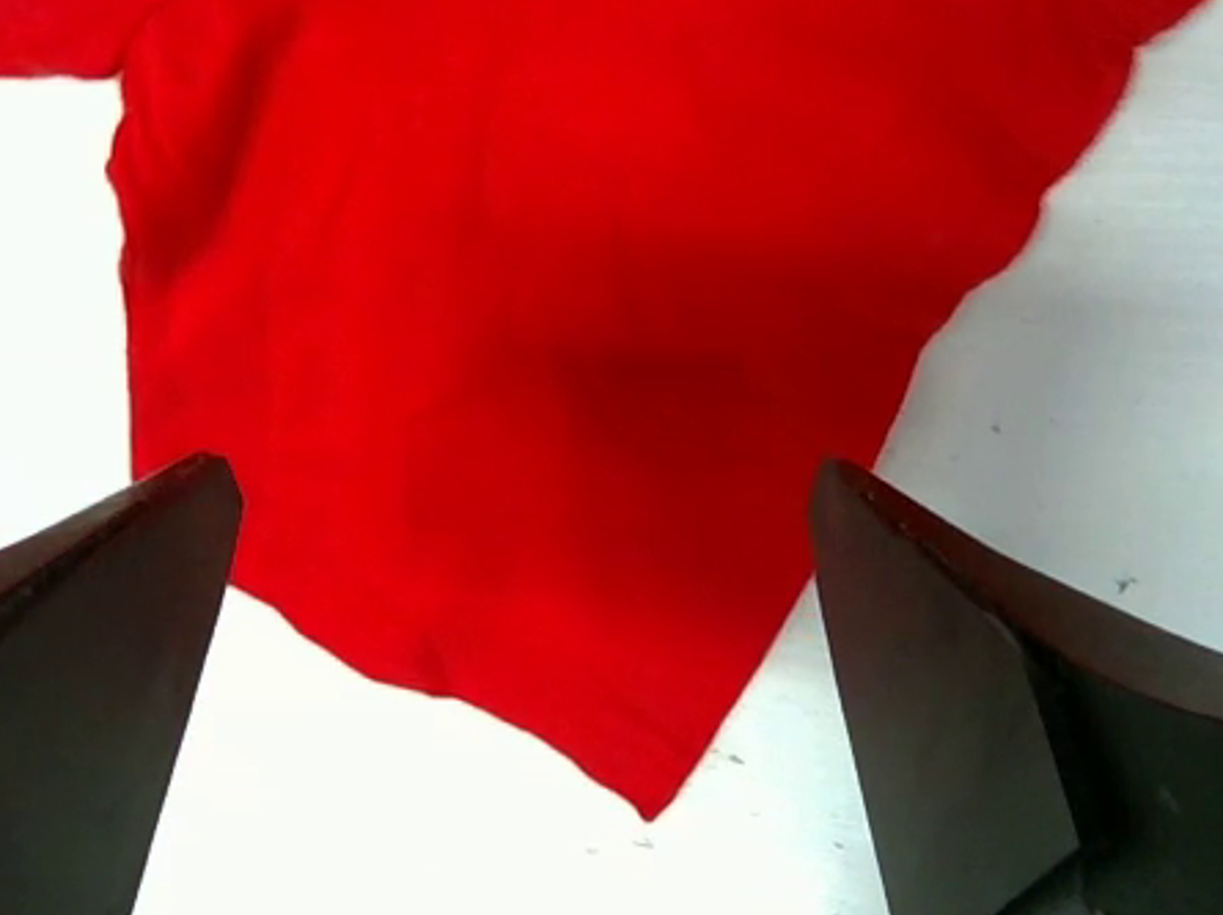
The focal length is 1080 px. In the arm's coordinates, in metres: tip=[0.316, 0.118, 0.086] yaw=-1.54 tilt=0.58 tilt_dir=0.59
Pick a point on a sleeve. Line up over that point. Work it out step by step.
Sleeve: pixel (595, 377)
Spot straight below the gripper: (659, 309)
Offset right in the image ≈ -0.014 m
Offset up in the image ≈ -0.018 m
Image right, in the arm's axes = (cos(yaw), sin(yaw)) = (cos(-1.54), sin(-1.54)) = (0.031, -1.000)
Image up, in the arm's axes = (-sin(yaw), cos(yaw)) = (1.000, 0.031)
Move = offset right * image right + offset up * image up = -0.014 * (0.031, -1.000) + (-0.018) * (1.000, 0.031) = (-0.018, 0.013) m
Goal = tip + move = (0.316, 0.118) + (-0.018, 0.013) = (0.298, 0.131) m
Length of the move = sqrt((-0.018)^2 + 0.013^2) = 0.022 m
Already lined up (within 0.02 m)? 0.022 >= 0.02, so no
